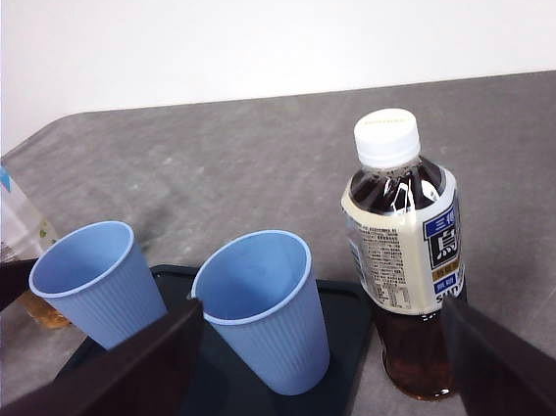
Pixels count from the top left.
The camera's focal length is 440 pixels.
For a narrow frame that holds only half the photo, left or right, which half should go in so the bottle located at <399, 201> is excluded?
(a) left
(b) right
a
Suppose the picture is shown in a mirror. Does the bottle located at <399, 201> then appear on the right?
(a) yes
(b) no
b
